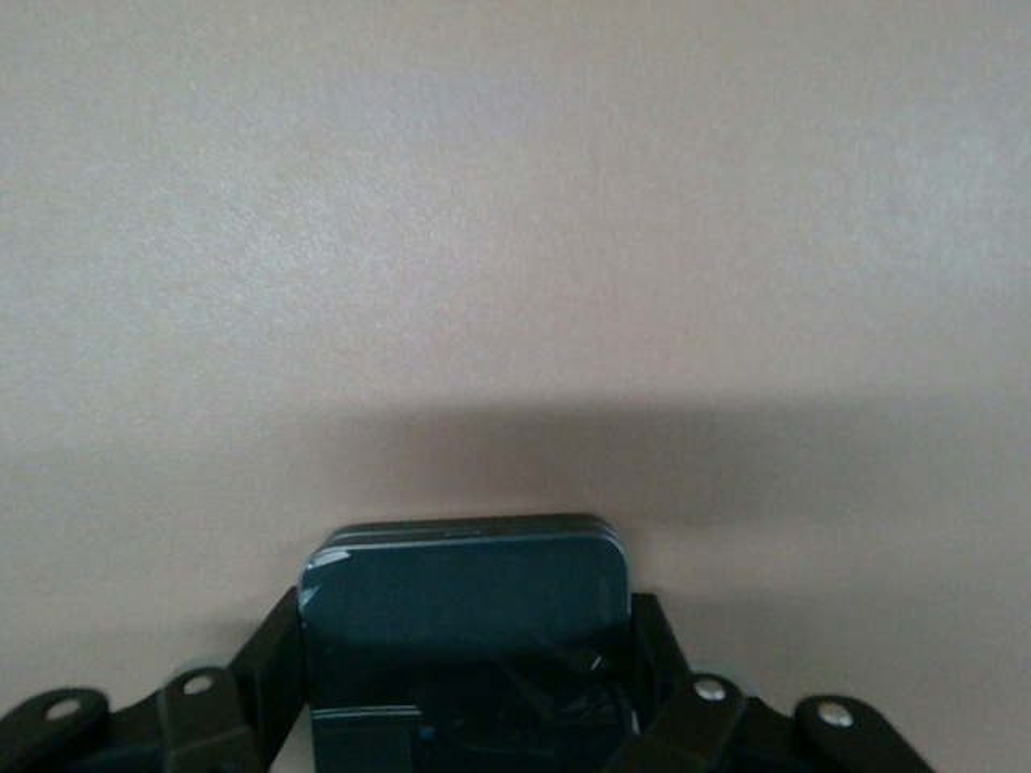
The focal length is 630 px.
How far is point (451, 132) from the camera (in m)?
0.145
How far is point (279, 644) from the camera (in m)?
0.127
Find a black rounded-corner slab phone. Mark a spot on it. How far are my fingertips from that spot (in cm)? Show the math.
Where the fingertips would meet: pixel (478, 615), depth ≈ 16.4 cm
Black rounded-corner slab phone: pixel (467, 640), depth ≈ 13.6 cm
Ahead = object depth − fingertip depth = 13.6 − 16.4 = -2.8 cm
Right of the fingertips ≈ 0.0 cm
Down from the fingertips ≈ -0.5 cm
Distance = √(ahead² + right² + down²) = √((-2.8)² + 0.0² + (-0.5)²) = 2.8 cm
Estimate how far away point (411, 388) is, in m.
0.149
